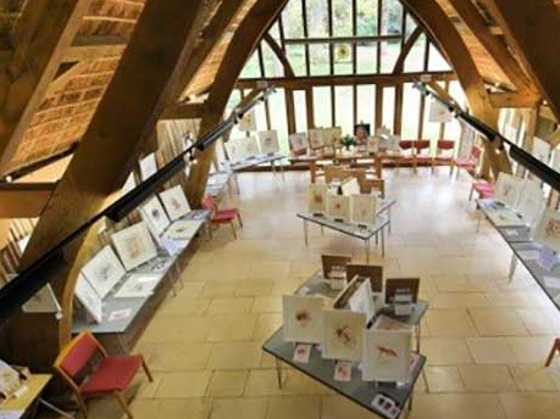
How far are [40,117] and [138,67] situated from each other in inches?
117

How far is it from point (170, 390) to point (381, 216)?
3.86 metres

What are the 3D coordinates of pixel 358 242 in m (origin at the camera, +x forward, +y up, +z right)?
(7.20, -0.60, 1.44)

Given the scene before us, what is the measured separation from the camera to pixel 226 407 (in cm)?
442

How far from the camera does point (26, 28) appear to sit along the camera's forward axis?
3164mm

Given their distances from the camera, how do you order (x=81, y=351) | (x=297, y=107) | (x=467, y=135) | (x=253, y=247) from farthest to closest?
(x=297, y=107) > (x=467, y=135) > (x=253, y=247) > (x=81, y=351)

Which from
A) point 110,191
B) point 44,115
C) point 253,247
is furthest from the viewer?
point 253,247

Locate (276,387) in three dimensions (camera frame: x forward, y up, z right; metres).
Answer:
(4.54, -1.94, -0.01)

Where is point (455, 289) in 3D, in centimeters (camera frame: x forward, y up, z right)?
(571, -118, 260)

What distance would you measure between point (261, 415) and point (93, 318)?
2.16 meters

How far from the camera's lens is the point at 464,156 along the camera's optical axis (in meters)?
9.67

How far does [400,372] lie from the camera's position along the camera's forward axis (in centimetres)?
340

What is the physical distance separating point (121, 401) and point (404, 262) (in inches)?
170

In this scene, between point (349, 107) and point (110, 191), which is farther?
point (349, 107)

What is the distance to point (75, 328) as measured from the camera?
4.93m

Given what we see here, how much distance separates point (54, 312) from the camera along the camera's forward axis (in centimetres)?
406

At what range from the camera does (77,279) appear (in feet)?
15.1

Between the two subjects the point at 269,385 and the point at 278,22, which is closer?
the point at 269,385

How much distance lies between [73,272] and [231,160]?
5.79 meters

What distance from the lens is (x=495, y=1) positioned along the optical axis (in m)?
2.49

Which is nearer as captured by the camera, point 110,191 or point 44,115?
point 110,191

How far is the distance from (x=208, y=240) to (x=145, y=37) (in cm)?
528

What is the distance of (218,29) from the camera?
242 inches
